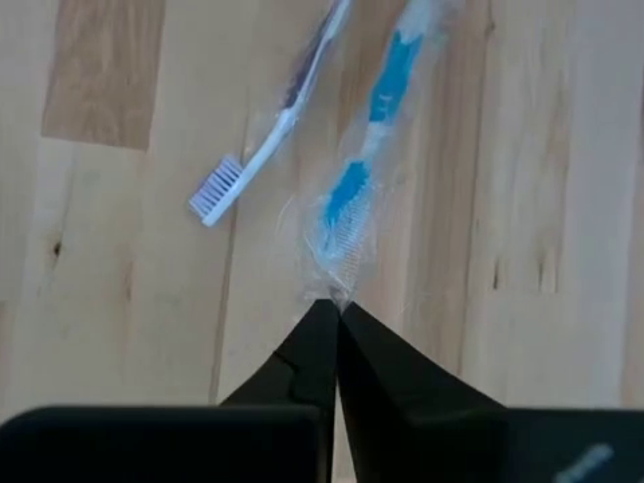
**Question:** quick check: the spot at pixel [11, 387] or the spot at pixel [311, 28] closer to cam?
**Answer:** The spot at pixel [11, 387].

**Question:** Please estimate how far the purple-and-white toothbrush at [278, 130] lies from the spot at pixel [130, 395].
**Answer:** ~13.9 centimeters.

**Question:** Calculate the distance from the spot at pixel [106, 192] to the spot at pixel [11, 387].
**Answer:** ~9.4 centimeters.

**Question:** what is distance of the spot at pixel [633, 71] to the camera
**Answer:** ~25.7 centimeters.

